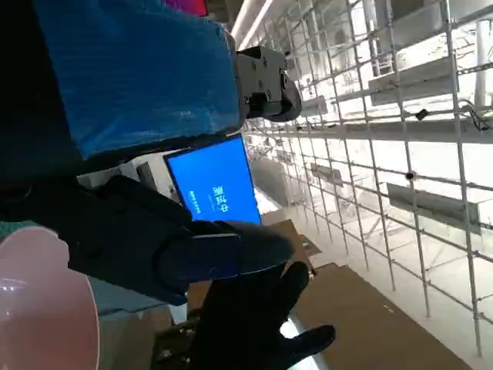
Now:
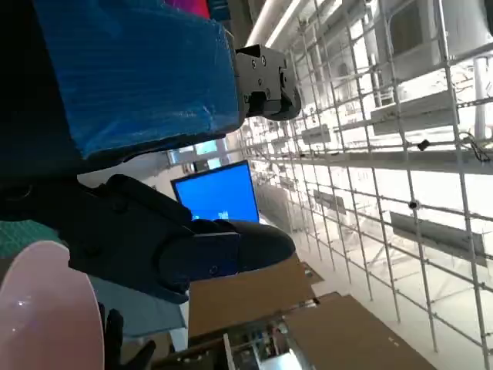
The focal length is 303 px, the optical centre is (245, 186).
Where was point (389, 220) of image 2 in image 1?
[386, 192]
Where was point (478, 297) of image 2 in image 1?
[471, 265]
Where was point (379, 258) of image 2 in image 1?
[375, 229]
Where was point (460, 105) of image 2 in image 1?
[460, 72]
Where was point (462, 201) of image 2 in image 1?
[459, 171]
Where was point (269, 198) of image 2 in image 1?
[266, 172]
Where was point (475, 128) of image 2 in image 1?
[475, 95]
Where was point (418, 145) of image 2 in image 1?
[416, 115]
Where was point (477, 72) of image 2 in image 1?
[479, 36]
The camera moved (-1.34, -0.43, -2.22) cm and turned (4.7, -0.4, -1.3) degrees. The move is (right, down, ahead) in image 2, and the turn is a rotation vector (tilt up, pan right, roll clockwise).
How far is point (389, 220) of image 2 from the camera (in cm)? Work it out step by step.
In image 1: (386, 192)
Lens distortion: small
Corrected for the turn = (386, 192) rotated by (-4.7, 0.4, 1.3) degrees = (389, 220)
Disparity in x = 389 - 389 = 0 px, too small to triangulate
Depth ≈ 376.4 cm
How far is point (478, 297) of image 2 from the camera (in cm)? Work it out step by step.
In image 1: (471, 265)
Lens distortion: small
Corrected for the turn = (471, 265) rotated by (-4.7, 0.4, 1.3) degrees = (478, 298)
Disparity in y = 298 - 297 = 1 px, too small to triangulate
Depth ≈ 272.7 cm
